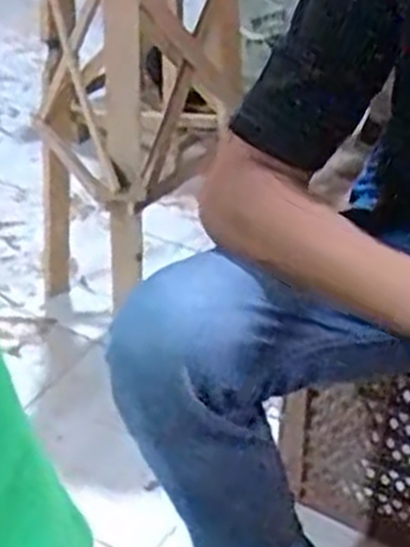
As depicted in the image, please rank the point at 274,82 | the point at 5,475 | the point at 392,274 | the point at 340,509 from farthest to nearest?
the point at 274,82 > the point at 340,509 > the point at 392,274 > the point at 5,475

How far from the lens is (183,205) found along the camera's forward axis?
1.84 m

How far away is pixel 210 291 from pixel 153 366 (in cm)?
7.5

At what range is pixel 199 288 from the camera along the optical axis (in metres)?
0.74

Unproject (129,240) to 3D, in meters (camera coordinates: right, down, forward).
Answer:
(-0.098, -0.043, 1.192)

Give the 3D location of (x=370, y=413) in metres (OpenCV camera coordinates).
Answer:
(0.194, 0.164, 1.060)

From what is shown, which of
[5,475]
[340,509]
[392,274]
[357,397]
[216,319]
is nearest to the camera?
[5,475]

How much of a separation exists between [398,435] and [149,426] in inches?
15.54

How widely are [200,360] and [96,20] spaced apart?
0.60 m

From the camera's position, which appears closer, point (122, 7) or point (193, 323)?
point (193, 323)

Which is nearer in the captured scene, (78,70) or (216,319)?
(216,319)

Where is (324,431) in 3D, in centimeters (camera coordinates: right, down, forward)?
(14.6, 19.3, 111.4)

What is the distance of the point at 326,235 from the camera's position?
70.2cm

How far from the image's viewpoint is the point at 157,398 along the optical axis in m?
0.75

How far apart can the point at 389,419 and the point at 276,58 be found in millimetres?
847

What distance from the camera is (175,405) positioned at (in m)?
0.74

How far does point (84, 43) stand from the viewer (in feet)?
3.86

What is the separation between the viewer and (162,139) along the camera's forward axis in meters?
1.32

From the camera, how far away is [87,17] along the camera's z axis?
1154mm

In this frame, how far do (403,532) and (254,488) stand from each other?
460 mm

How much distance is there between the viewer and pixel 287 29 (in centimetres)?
159.9

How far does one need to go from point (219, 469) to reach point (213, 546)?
9.9 centimetres

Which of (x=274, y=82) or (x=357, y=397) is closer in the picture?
(x=357, y=397)
